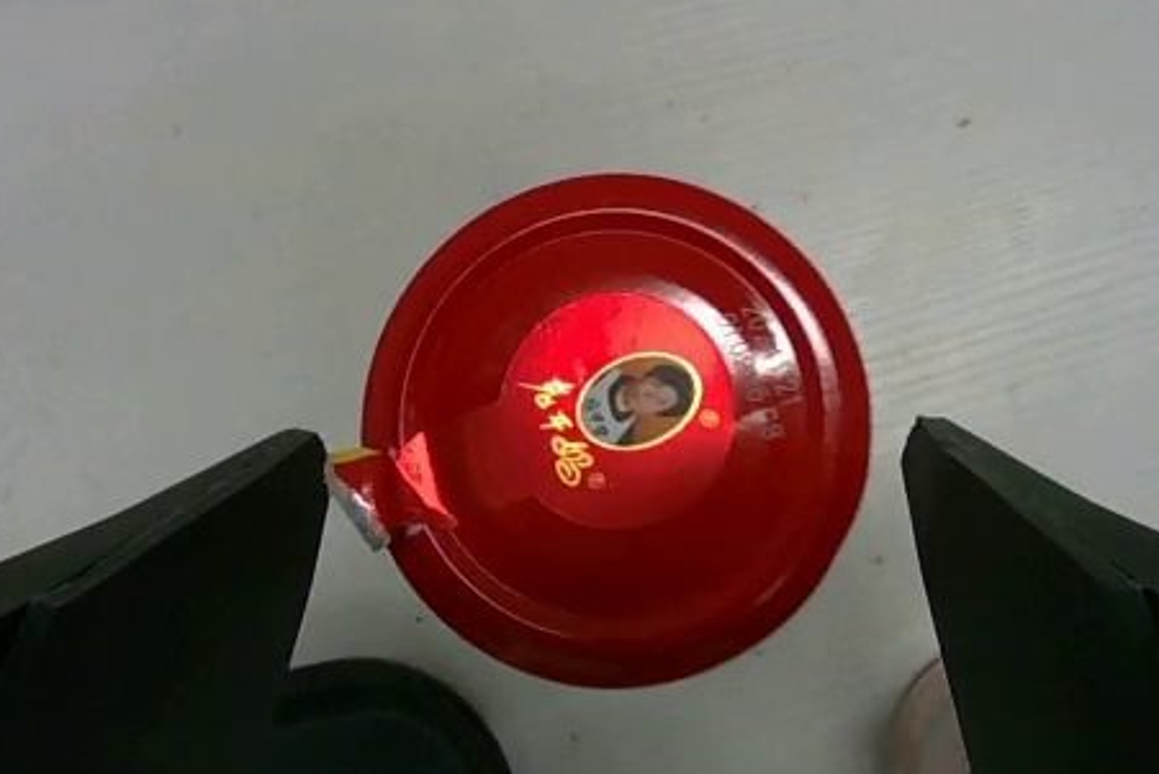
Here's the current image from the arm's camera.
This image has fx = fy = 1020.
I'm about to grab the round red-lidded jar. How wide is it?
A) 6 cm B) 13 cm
A)
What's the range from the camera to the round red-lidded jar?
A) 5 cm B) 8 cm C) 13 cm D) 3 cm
C)
